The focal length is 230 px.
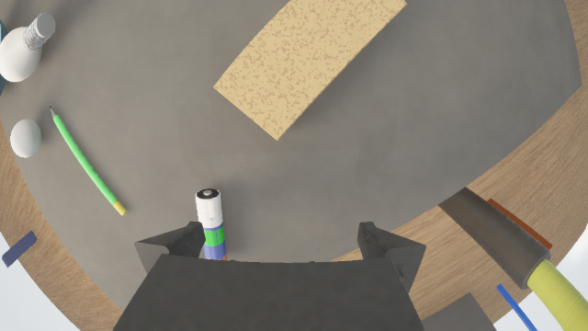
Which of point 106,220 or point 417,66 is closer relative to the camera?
point 417,66

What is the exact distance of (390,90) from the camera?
0.148m

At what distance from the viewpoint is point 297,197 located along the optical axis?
0.172 metres

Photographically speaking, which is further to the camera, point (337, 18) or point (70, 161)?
point (70, 161)

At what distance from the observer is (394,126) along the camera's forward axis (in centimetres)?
15.6

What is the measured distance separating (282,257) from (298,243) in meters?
0.021

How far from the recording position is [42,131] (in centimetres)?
14.2

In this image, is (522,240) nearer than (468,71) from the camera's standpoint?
No

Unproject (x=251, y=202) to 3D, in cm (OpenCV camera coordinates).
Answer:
(-3.2, 2.8, 17.2)

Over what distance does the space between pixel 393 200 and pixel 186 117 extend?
17.0 cm

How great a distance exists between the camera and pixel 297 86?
0.406ft

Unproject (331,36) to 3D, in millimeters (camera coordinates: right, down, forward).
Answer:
(21, -71, 114)

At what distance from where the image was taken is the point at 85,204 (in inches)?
6.70

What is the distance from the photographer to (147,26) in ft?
0.410

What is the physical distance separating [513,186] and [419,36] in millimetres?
2023

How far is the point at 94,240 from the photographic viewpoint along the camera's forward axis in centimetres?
18.5

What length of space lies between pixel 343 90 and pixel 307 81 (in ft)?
0.116
